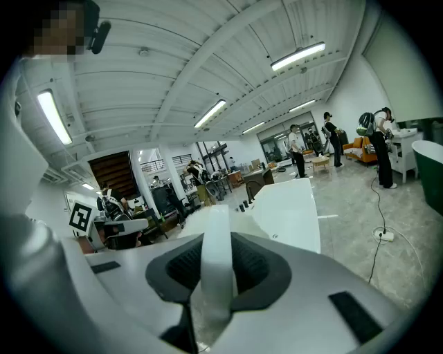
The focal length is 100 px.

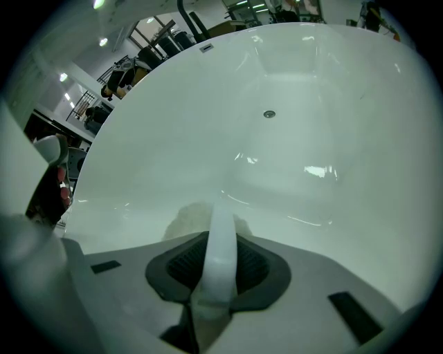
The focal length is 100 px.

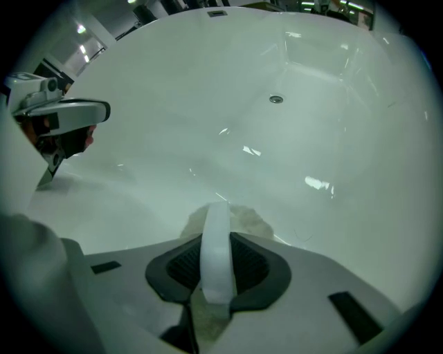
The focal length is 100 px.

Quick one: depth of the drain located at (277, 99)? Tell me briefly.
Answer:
1.2 feet.
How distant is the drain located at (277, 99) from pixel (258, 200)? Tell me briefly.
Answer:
Straight line: 1.5 feet.
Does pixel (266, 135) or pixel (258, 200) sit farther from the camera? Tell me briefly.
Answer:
Pixel (266, 135) is the more distant one.
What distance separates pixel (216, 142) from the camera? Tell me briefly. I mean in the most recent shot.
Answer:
Somewhere near 1.2 feet.
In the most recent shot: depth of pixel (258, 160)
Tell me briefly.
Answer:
Depth: 1.0 feet.
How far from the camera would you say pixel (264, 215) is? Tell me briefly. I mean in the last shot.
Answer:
Depth: 0.8 feet.
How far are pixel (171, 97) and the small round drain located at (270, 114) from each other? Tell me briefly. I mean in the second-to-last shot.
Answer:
Roughly 1.6 feet.
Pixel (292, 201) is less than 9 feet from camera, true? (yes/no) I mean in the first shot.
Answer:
Yes
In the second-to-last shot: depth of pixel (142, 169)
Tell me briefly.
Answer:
About 0.8 feet from the camera.
